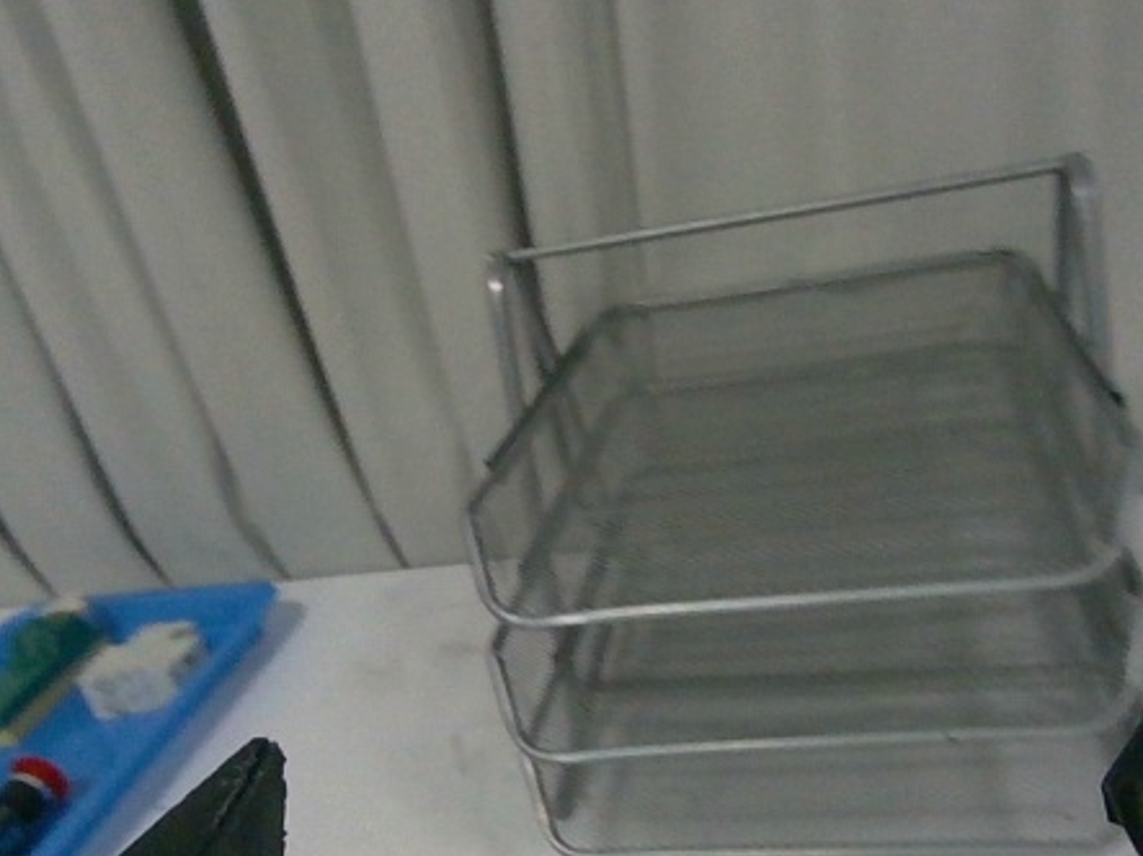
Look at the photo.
Q: If the white terminal block at (140,674) were pushed sideways toward the image's middle, would it go left or right? Format: JSON
A: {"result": "right"}
Q: Would cropping away the right half of the photo leave the white terminal block at (140,674) in it? Format: JSON
A: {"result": "yes"}
